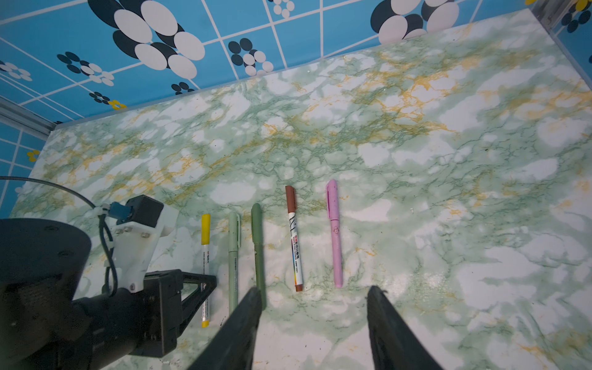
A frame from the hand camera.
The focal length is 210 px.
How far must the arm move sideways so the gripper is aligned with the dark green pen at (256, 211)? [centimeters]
left 8.4 cm
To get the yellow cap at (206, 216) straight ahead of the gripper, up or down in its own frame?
down
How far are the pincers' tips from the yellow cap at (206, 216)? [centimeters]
28.9 cm
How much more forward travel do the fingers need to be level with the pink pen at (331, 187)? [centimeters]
20.6 cm
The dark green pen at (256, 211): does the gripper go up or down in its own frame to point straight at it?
down
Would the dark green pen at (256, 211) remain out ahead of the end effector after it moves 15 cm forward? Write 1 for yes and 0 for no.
1
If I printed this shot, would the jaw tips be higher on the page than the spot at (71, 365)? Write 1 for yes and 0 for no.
1
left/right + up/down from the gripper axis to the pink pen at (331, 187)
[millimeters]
right 32 mm / down 59 mm
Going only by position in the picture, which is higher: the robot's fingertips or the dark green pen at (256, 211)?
the dark green pen at (256, 211)
